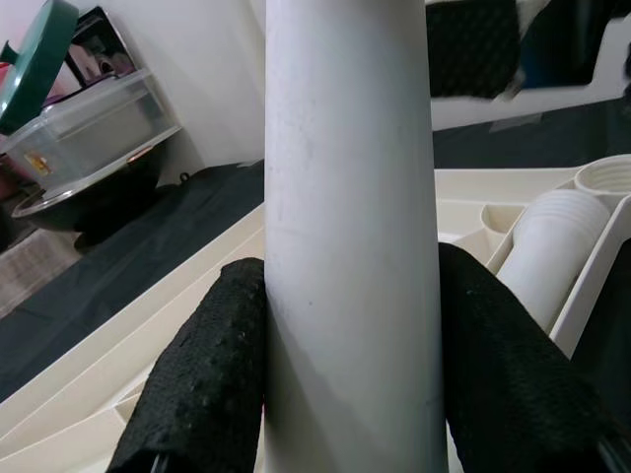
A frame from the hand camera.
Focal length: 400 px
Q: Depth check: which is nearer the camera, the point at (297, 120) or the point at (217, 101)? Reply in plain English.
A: In the comparison between the point at (297, 120) and the point at (217, 101), the closer to the camera is the point at (297, 120).
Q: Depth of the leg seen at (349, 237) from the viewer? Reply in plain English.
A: The leg seen at (349, 237) has a depth from the camera of 7.3 cm.
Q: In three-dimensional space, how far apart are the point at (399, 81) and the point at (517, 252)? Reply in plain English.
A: Between the point at (399, 81) and the point at (517, 252), the distance is 19.3 cm.
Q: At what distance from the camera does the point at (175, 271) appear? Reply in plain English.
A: The point at (175, 271) appears at a camera distance of 40.4 cm.
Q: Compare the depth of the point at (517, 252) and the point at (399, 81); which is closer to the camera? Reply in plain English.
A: Of the two, the point at (517, 252) and the point at (399, 81), the one nearest the camera is the point at (399, 81).
